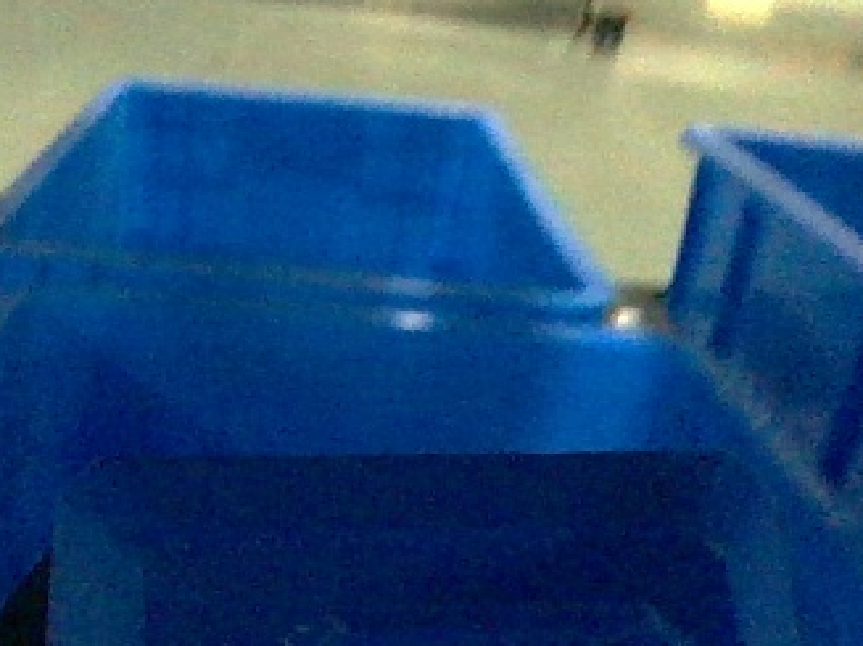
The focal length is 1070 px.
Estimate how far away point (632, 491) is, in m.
0.068
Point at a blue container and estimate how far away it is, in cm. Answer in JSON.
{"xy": [175, 185], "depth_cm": 92.1}
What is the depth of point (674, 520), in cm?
6.7
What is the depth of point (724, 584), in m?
0.064
